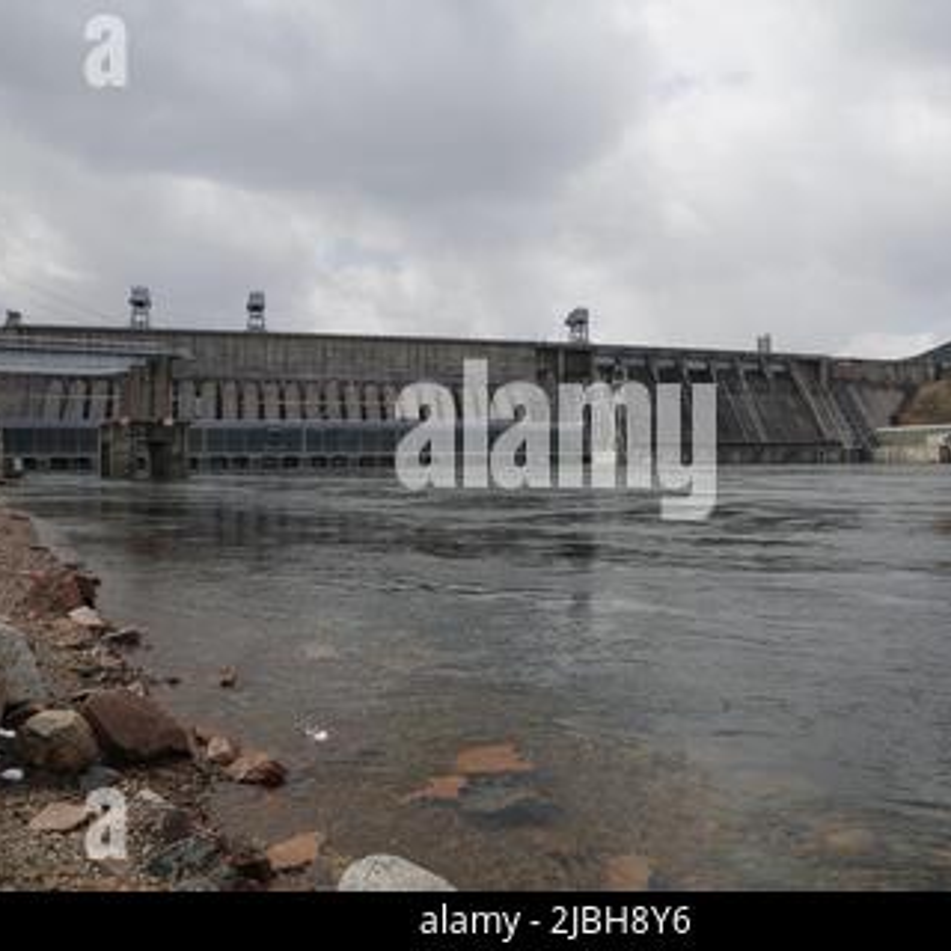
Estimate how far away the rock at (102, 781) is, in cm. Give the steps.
Edge pixels: (78, 782), (120, 774)
True size ≈ 29.7 cm
Apparent size = √((120 - 78)² + (782 - 774)²) = 43 px
Focal length ≈ 1070 px
Depth = focal length × true size / apparent size = 1070 × 29.7 / 43 = 739.0 cm
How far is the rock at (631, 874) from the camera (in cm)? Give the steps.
Edge pixels: (602, 873), (653, 873)
True size ≈ 29.9 cm
Apparent size = 653 - 602 = 51 px
Depth = focal length × true size / apparent size = 1070 × 29.9 / 51 = 627.3 cm
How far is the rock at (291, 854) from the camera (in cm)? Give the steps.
Edge pixels: (269, 865), (324, 839)
True size ≈ 37.3 cm
Apparent size = √((324 - 269)² + (865 - 839)²) = 61 px
Depth = focal length × true size / apparent size = 1070 × 37.3 / 61 = 654.3 cm
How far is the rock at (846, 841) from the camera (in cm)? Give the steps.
Edge pixels: (821, 840), (873, 840)
True size ≈ 32.8 cm
Apparent size = 873 - 821 = 52 px
Depth = focal length × true size / apparent size = 1070 × 32.8 / 52 = 674.9 cm
